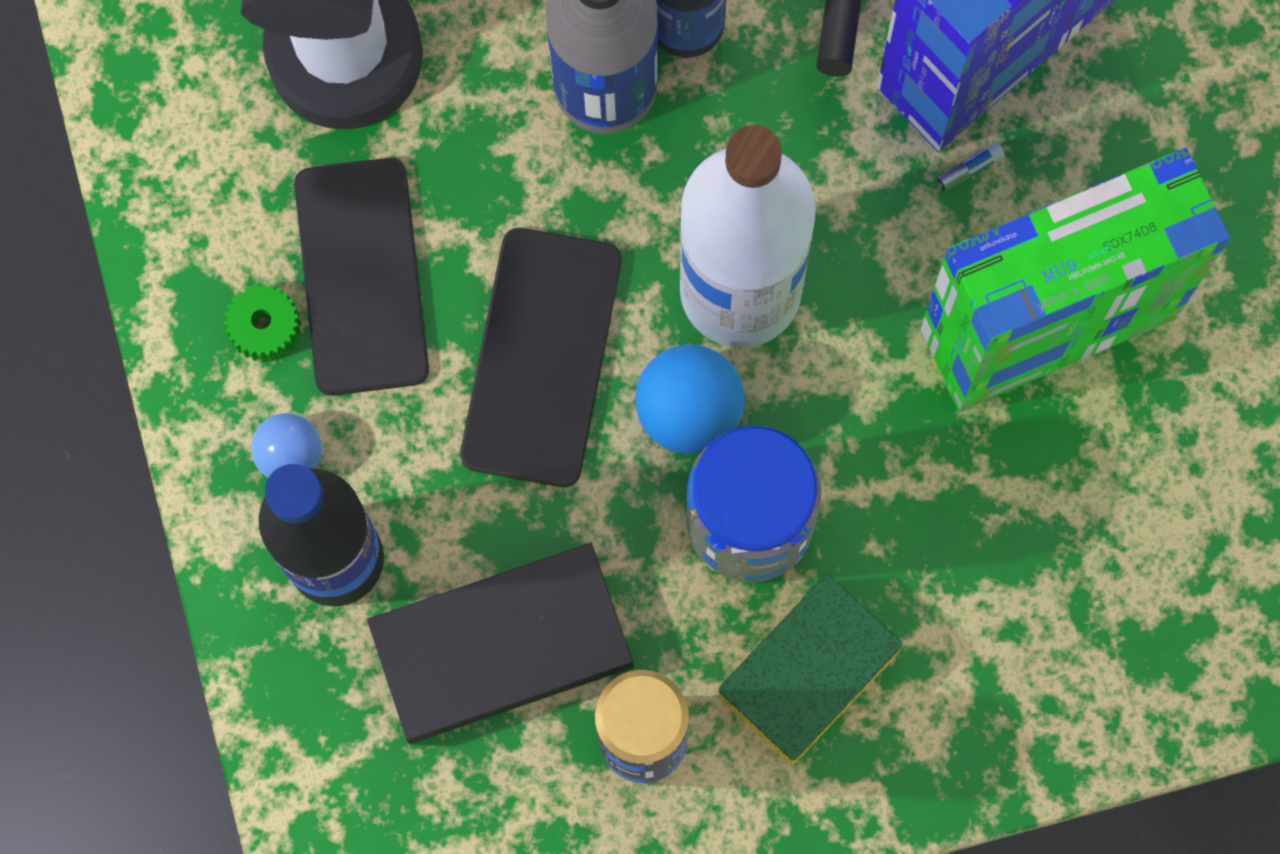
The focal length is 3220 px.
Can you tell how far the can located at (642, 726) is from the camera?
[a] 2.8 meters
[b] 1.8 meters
b
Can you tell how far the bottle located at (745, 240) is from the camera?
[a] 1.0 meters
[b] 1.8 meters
b
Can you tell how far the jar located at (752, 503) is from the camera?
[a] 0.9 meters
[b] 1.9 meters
b
